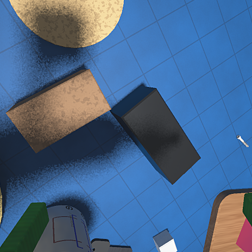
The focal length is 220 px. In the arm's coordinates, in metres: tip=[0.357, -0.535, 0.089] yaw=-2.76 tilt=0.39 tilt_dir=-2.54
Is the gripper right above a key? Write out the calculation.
Key: at (107, 247)
Where the gripper would land: (99, 144)
Offset right in the image: about -0.002 m
Offset up in the image: about -0.116 m
Image right, in the arm's axes = (cos(yaw), sin(yaw)) = (cos(-2.76), sin(-2.76)) = (-0.928, -0.372)
Image up, in the arm's axes = (-sin(yaw), cos(yaw)) = (0.372, -0.928)
Move = offset right * image right + offset up * image up = -0.002 * (-0.928, -0.372) + (-0.116) * (0.372, -0.928) = (-0.041, 0.108) m
Target = tip + move = (0.357, -0.535) + (-0.041, 0.108) = (0.316, -0.427) m
Distance to move = sqrt((-0.041)^2 + 0.108^2) = 0.116 m
Lined up (within 0.02 m)? 0.116 >= 0.02, so no
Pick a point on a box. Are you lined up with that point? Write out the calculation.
Box: at (59, 109)
Where the gripper would land: (99, 144)
Offset right in the image: about -0.034 m
Offset up in the image: about 0.044 m
Image right, in the arm's axes = (cos(yaw), sin(yaw)) = (cos(-2.76), sin(-2.76)) = (-0.928, -0.372)
Image up, in the arm's axes = (-sin(yaw), cos(yaw)) = (0.372, -0.928)
Move = offset right * image right + offset up * image up = -0.034 * (-0.928, -0.372) + 0.044 * (0.372, -0.928) = (0.048, -0.028) m
Target = tip + move = (0.357, -0.535) + (0.048, -0.028) = (0.405, -0.563) m
Distance to move = sqrt(0.048^2 + (-0.028)^2) = 0.056 m
Lined up (within 0.02 m)? 0.056 >= 0.02, so no
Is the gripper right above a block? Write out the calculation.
Block: at (156, 132)
Where the gripper would land: (99, 144)
Offset right in the image: about 0.043 m
Offset up in the image: about 0.015 m
Image right, in the arm's axes = (cos(yaw), sin(yaw)) = (cos(-2.76), sin(-2.76)) = (-0.928, -0.372)
Image up, in the arm's axes = (-sin(yaw), cos(yaw)) = (0.372, -0.928)
Move = offset right * image right + offset up * image up = 0.043 * (-0.928, -0.372) + 0.015 * (0.372, -0.928) = (-0.034, -0.030) m
Target = tip + move = (0.357, -0.535) + (-0.034, -0.030) = (0.323, -0.565) m
Distance to move = sqrt((-0.034)^2 + (-0.030)^2) = 0.045 m
Lined up (within 0.02 m)? 0.045 >= 0.02, so no
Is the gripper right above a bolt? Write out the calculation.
Bolt: at (242, 141)
Where the gripper would land: (99, 144)
Offset right in the image: about 0.182 m
Offset up in the image: about -0.025 m
Image right, in the arm's axes = (cos(yaw), sin(yaw)) = (cos(-2.76), sin(-2.76)) = (-0.928, -0.372)
Image up, in the arm's axes = (-sin(yaw), cos(yaw)) = (0.372, -0.928)
Move = offset right * image right + offset up * image up = 0.182 * (-0.928, -0.372) + (-0.025) * (0.372, -0.928) = (-0.178, -0.045) m
Target = tip + move = (0.357, -0.535) + (-0.178, -0.045) = (0.179, -0.580) m
Distance to move = sqrt((-0.178)^2 + (-0.045)^2) = 0.184 m
Lined up (within 0.02 m)? 0.184 >= 0.02, so no
